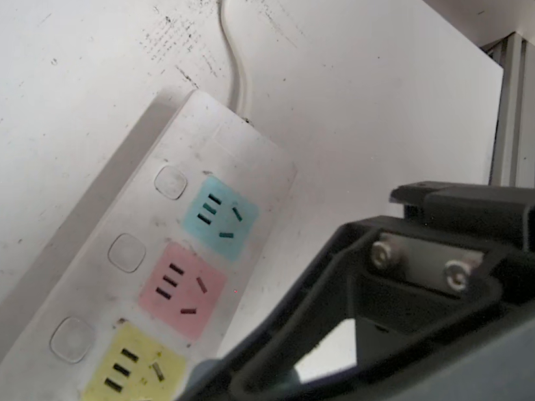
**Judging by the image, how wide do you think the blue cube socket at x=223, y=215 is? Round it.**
roughly 3 centimeters

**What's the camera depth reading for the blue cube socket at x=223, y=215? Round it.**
roughly 23 centimeters

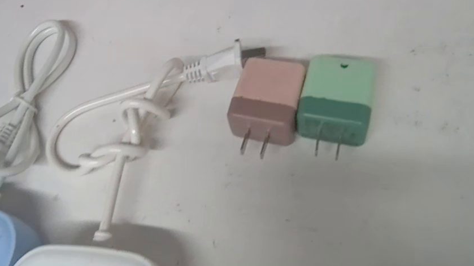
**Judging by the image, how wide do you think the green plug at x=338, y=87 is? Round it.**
roughly 4 centimeters

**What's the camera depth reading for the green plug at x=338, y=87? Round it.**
roughly 23 centimeters

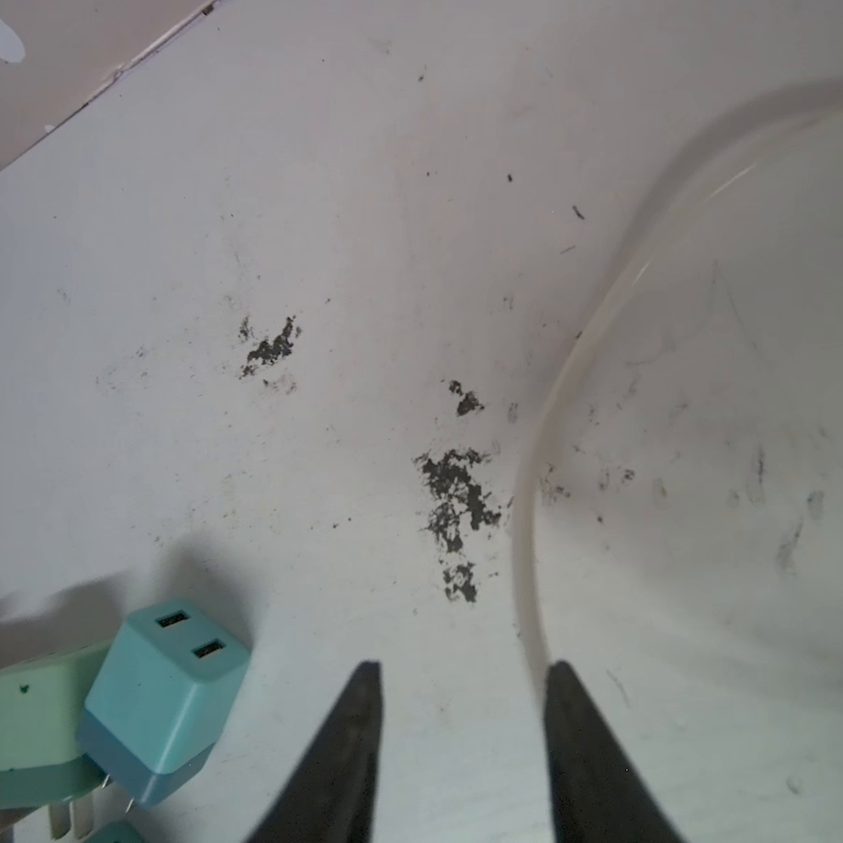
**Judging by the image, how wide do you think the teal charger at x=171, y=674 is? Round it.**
roughly 5 centimeters

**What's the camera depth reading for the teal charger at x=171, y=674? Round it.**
roughly 16 centimeters

